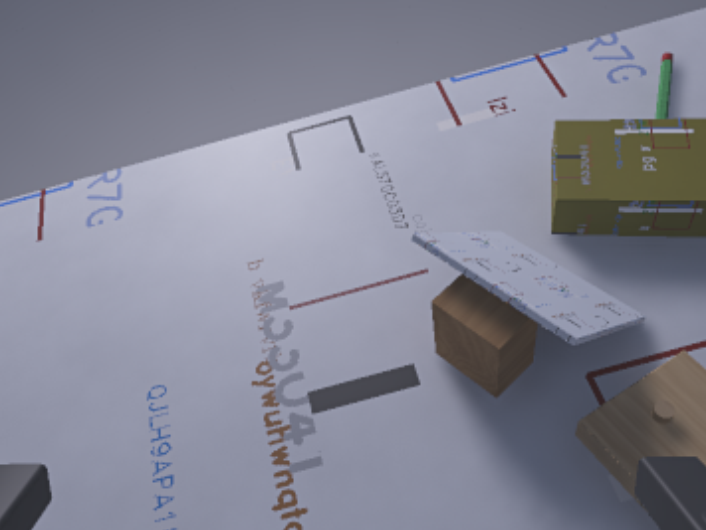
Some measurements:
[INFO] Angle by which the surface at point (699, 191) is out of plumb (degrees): 88 degrees
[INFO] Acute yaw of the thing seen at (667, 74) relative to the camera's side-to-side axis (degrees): 73 degrees
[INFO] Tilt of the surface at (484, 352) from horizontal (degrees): 89 degrees
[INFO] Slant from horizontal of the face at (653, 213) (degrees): 90 degrees
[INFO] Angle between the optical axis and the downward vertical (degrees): 40 degrees
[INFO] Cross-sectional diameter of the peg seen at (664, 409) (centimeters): 1 cm
